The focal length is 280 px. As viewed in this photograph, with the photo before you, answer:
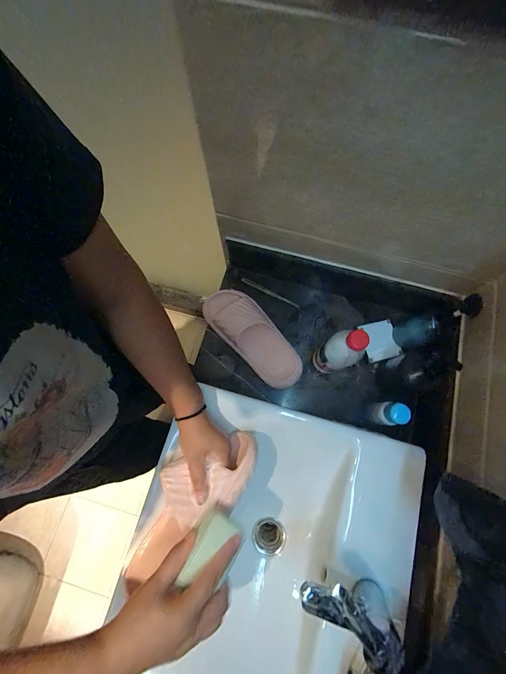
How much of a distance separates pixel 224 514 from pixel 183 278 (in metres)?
0.704

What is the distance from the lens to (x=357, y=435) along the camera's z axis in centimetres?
47.7

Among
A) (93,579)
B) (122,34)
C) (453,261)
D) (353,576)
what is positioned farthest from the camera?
(93,579)

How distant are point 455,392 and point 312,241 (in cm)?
38.0

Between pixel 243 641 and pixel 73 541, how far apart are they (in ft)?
3.355

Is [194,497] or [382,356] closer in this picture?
[194,497]

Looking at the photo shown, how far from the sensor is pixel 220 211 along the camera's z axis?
1.746 ft

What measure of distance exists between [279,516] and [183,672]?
258mm

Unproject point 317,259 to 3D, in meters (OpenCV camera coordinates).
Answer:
(0.136, -0.164, 0.588)

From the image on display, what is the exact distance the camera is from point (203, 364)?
0.661m

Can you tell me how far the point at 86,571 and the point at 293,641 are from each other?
1.038 metres

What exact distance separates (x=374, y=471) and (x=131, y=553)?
16.13 inches

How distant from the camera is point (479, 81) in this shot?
289mm

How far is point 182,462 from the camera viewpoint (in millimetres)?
430

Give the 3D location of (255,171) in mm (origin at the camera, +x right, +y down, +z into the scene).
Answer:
(3, -262, 440)

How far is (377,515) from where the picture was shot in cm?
45.5

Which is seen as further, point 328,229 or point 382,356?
point 382,356

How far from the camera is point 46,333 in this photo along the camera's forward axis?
0.740 ft

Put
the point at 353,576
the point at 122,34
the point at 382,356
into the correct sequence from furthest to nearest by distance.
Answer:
the point at 382,356, the point at 353,576, the point at 122,34

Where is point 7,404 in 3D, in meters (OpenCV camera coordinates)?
(-0.183, 0.051, 0.207)

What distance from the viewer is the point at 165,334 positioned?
0.407 metres

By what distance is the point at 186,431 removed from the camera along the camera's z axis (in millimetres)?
427

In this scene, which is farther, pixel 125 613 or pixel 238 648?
pixel 238 648
